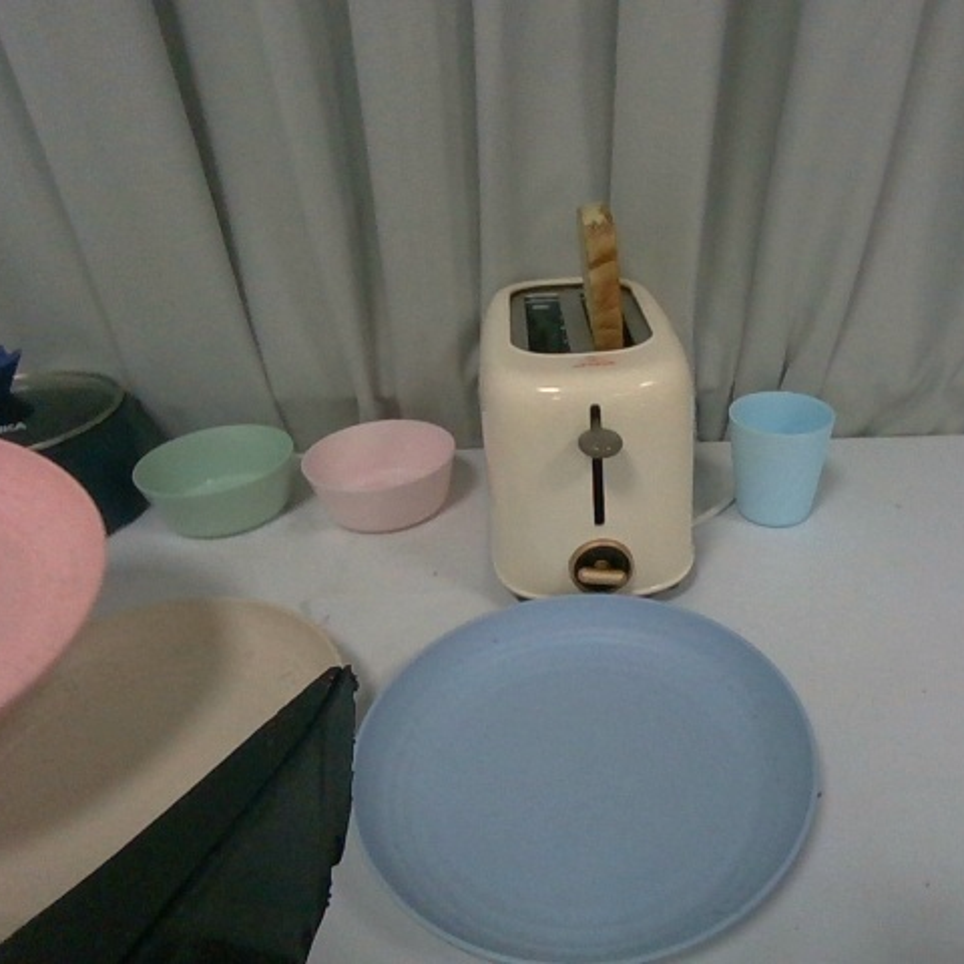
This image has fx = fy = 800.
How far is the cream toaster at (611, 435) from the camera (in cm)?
48.5
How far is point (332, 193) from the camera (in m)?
0.575
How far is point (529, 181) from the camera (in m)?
0.577
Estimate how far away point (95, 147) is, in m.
0.550
